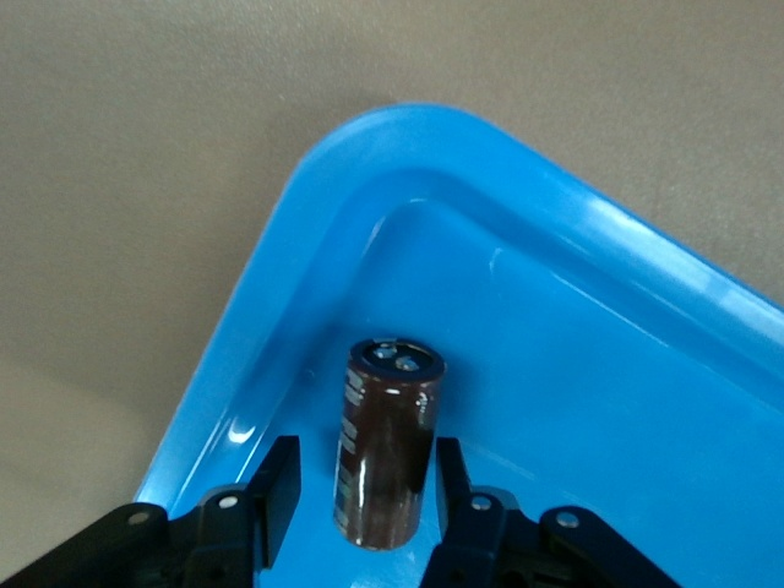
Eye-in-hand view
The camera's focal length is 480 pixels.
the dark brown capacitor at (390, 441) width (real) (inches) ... 1.1
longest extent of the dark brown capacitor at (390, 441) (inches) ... 2.6
